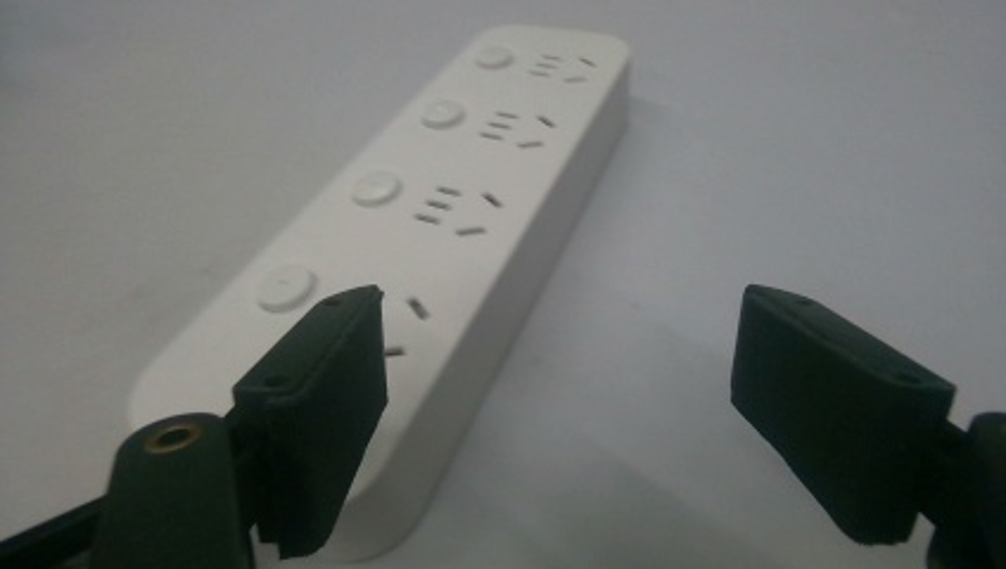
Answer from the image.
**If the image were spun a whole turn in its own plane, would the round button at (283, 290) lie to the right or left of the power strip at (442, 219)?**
left

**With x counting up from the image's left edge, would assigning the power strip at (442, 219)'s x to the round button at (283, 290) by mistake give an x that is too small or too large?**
too large

